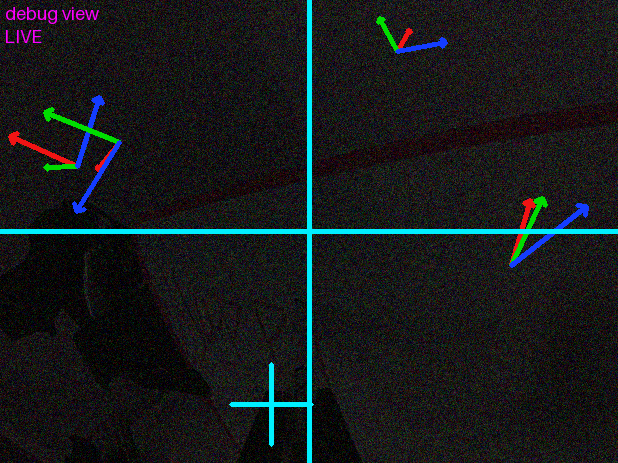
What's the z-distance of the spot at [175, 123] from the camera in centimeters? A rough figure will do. about 61 centimetres
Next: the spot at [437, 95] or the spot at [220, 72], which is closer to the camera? the spot at [437, 95]
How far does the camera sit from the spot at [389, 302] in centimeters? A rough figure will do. about 12 centimetres
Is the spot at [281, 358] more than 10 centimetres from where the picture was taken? yes
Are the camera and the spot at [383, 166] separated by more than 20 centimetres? no
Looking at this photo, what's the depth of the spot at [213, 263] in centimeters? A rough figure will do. about 16 centimetres
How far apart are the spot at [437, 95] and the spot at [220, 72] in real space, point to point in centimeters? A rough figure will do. about 45 centimetres
